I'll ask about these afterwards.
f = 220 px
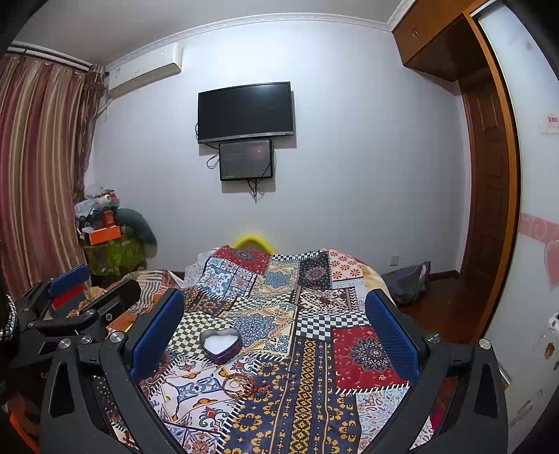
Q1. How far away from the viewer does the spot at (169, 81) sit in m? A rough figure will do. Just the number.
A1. 1.4

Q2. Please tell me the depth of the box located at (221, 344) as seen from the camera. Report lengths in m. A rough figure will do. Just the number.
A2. 0.4

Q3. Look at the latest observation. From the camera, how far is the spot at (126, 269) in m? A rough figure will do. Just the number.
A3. 1.2

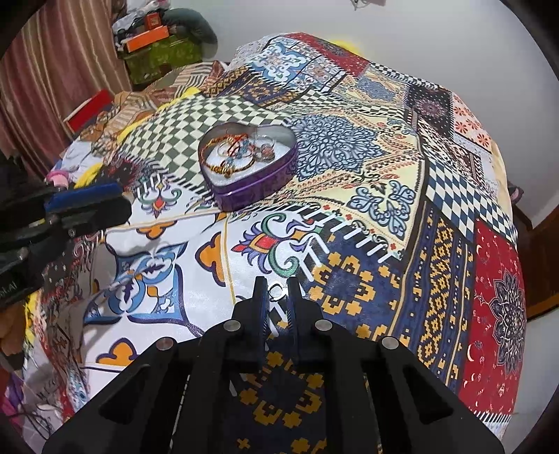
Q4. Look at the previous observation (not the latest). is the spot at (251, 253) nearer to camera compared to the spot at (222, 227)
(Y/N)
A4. Y

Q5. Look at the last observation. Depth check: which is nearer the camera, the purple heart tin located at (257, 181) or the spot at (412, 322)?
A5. spot at (412, 322)

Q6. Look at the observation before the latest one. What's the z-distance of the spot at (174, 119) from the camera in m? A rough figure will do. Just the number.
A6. 1.5

